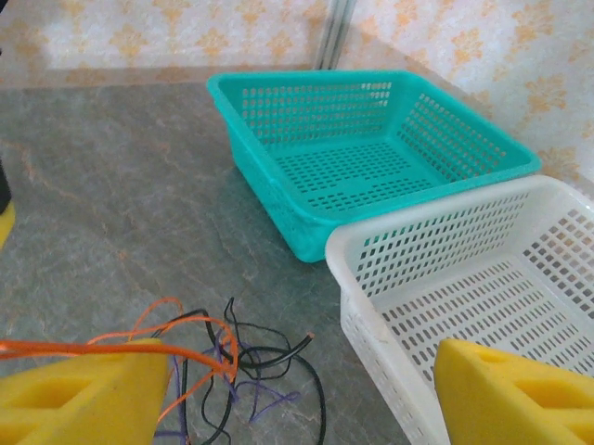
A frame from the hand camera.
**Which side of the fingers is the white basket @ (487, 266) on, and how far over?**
right by 22.9 cm

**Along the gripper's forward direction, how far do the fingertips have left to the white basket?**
30.5 cm

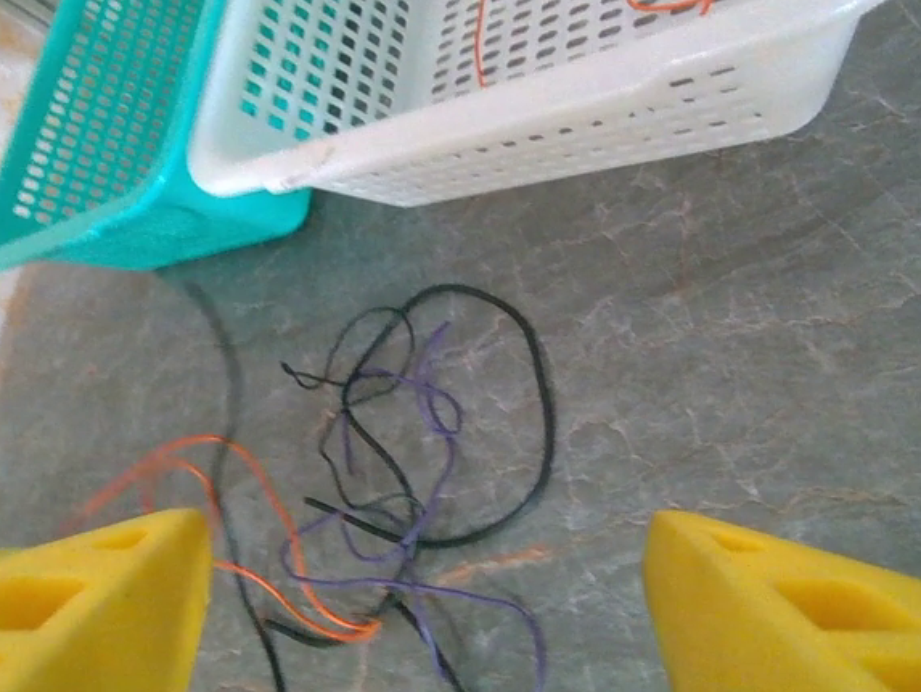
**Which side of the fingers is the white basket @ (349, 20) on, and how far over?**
left by 4.1 cm

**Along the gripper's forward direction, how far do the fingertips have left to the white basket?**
29.1 cm

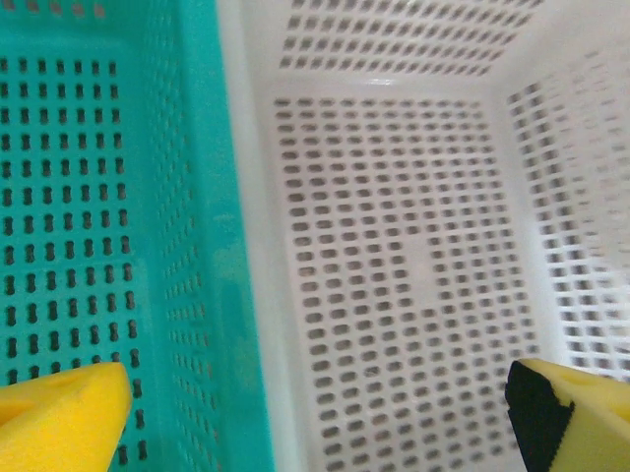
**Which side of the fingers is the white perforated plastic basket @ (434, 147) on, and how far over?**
right by 8.7 cm

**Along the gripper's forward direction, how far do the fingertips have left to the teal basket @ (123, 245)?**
11.5 cm

